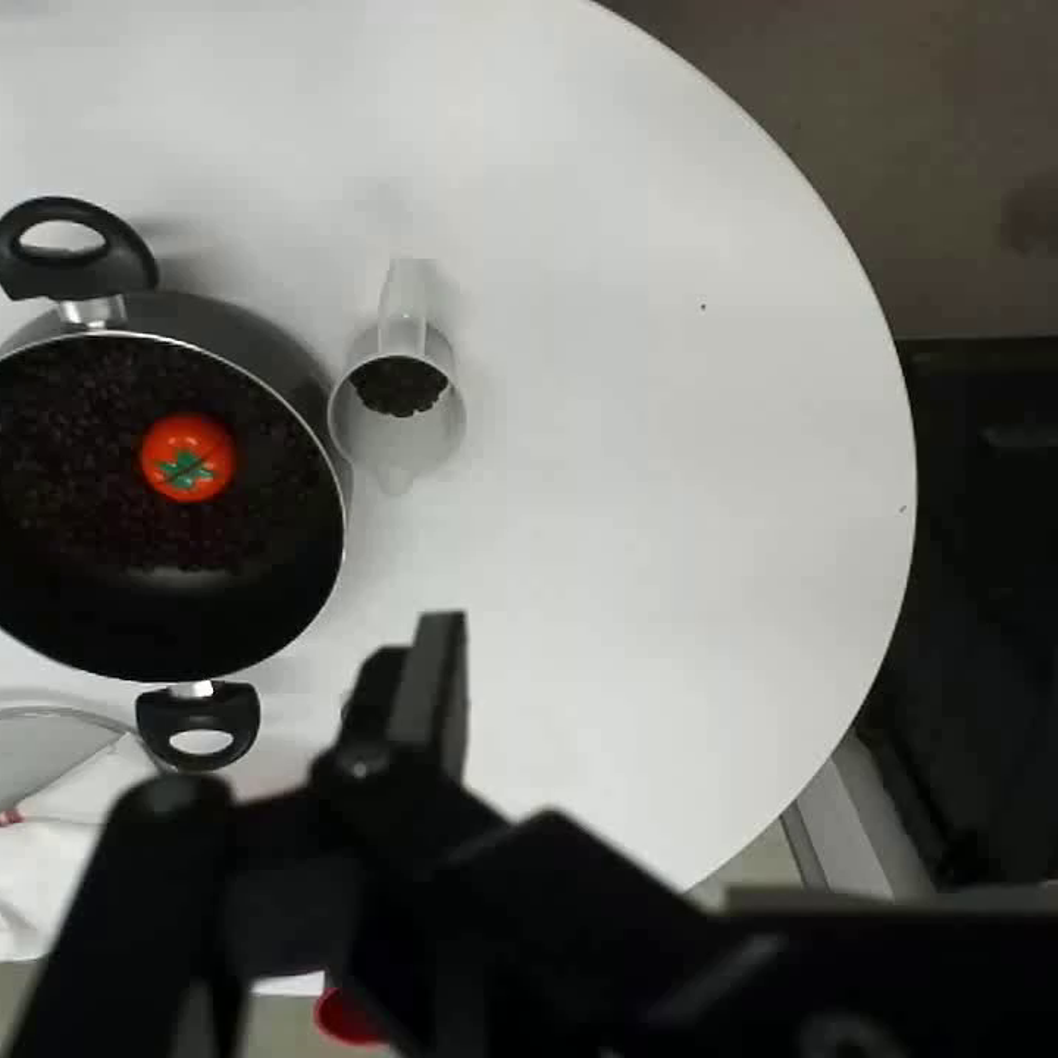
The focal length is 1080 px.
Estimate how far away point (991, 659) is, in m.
1.11
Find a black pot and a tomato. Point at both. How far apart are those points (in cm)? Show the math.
Black pot: pixel (138, 619), depth ≈ 75.7 cm
Tomato: pixel (191, 457), depth ≈ 70.3 cm
Gap across the image ≈ 12.3 cm
Depth gap = 75.7 - 70.3 = 5.4 cm
Distance = √(gap across the image² + depth gap²) = √(12.3² + 5.4²) = 13.4 cm
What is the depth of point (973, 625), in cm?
113.6
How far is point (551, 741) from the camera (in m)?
0.90
